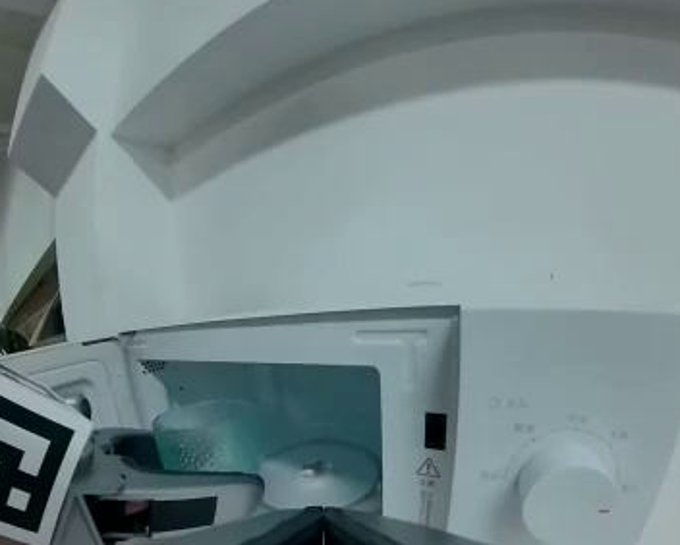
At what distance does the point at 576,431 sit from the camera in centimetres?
8.1

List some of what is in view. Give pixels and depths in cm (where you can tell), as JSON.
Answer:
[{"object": "round white control dial", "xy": [566, 491], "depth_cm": 7.1}, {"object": "round glass turntable", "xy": [319, 476]}]

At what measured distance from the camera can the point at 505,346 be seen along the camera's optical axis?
3.88 inches

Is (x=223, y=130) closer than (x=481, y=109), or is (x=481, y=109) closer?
(x=481, y=109)

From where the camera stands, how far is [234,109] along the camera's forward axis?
616 millimetres

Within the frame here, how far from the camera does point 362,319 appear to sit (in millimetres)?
158

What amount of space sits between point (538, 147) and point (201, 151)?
656 millimetres

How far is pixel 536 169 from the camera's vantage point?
1.213ft

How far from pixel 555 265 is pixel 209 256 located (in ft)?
2.091

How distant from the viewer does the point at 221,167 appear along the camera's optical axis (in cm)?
62.6

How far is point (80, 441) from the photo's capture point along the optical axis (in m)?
0.084

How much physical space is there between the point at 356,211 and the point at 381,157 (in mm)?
93

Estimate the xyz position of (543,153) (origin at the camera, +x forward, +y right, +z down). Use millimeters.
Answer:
(366, 273, -178)

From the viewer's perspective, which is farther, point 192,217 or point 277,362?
point 192,217

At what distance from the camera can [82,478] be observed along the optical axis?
88mm

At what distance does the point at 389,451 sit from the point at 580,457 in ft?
0.337

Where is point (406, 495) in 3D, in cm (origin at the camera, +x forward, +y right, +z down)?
(13.8, 4.2, 13.1)
